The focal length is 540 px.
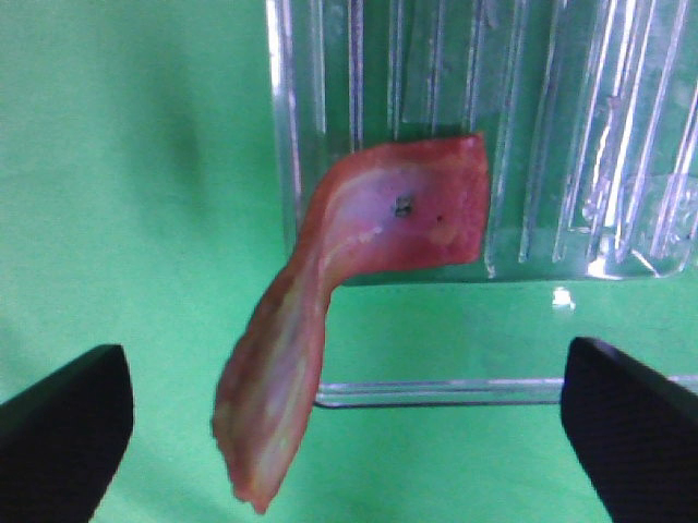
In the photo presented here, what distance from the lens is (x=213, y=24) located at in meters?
0.146

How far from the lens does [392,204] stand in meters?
0.165

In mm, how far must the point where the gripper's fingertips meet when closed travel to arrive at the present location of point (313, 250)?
30

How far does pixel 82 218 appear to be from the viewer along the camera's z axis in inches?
6.72

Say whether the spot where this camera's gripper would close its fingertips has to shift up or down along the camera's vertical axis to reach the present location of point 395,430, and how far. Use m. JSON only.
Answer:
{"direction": "down", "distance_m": 0.045}

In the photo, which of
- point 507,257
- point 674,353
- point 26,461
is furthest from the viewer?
point 674,353

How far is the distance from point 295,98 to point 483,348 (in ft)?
0.365

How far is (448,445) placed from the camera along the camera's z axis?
0.218 metres

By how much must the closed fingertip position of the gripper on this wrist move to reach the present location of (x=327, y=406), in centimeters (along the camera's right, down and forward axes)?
(-0.7, 3.3, 8.6)

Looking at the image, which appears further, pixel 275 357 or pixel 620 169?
pixel 620 169

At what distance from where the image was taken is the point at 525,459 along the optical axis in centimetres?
22.2

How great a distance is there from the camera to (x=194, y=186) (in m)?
0.167

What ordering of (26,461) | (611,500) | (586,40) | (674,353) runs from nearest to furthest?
1. (26,461)
2. (611,500)
3. (586,40)
4. (674,353)

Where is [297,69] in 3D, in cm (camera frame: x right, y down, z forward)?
(-1.4, -4.7, 15.1)

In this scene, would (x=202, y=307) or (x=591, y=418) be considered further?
(x=202, y=307)

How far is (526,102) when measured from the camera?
0.156 m

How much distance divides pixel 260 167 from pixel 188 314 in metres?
0.060

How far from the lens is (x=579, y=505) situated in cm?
23.5

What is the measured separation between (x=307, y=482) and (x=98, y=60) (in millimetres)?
176

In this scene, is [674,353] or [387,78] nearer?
[387,78]

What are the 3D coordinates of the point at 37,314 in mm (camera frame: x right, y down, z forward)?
(-106, 26, 186)

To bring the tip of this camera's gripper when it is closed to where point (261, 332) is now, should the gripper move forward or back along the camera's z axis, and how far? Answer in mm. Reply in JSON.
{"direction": "back", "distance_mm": 22}

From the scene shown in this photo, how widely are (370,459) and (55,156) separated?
0.528ft

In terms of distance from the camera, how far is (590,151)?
0.163m

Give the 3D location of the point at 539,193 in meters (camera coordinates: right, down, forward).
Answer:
(0.060, -0.014, 0.169)

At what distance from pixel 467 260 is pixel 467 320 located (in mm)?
29

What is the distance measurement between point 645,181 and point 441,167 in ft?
0.211
